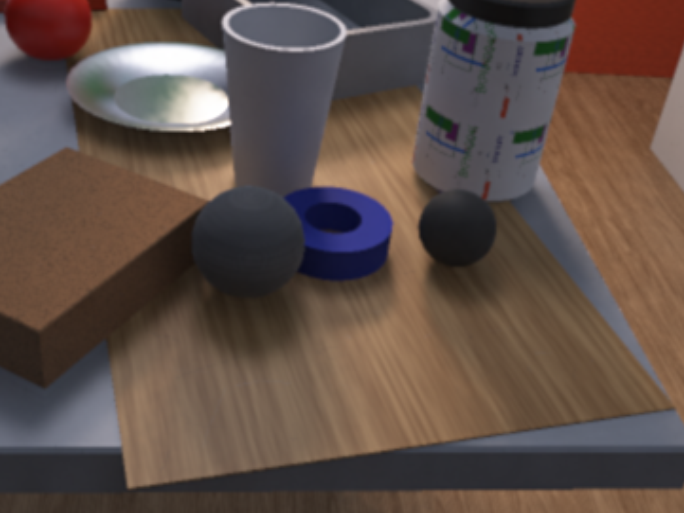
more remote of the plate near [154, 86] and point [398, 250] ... The plate near [154, 86]
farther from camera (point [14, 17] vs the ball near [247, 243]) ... Point [14, 17]
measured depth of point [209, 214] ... 0.455 m
